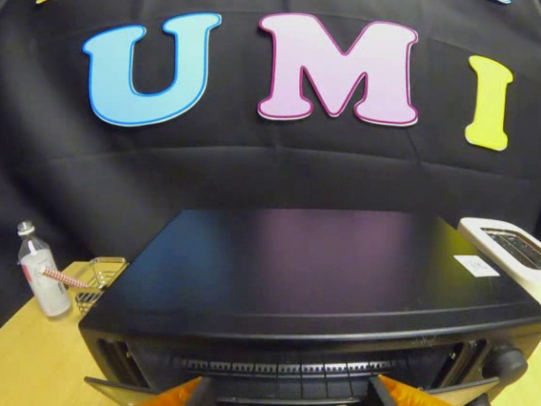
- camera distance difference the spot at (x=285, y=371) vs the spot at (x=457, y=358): 0.122 m
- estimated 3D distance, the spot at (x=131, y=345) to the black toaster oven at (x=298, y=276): 0.121 m
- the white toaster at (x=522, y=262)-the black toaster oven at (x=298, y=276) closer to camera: the black toaster oven
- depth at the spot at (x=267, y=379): 0.273 m
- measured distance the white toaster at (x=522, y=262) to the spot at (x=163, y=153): 0.697 m
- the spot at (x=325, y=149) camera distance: 0.674 m
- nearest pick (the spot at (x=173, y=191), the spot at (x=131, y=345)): the spot at (x=131, y=345)
